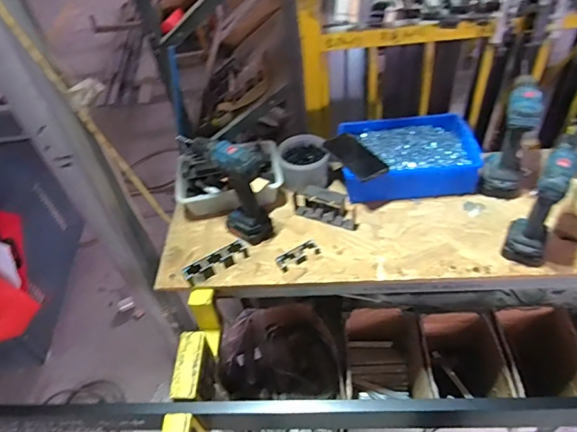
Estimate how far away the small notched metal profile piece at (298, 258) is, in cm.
88.4
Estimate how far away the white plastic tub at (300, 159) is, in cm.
100.5
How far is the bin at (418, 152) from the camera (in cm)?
100.4
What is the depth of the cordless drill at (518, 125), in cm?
90.1
